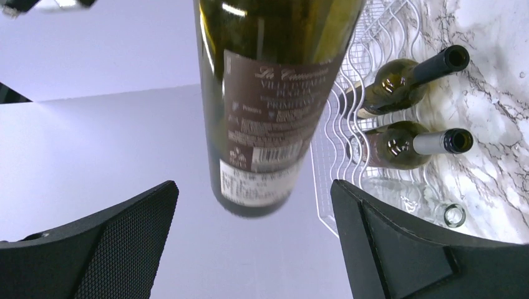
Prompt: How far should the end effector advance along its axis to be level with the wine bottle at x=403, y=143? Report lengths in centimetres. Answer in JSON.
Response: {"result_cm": 17.0}

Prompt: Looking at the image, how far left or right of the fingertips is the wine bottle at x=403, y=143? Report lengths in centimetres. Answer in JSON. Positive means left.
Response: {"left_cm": -20.0}

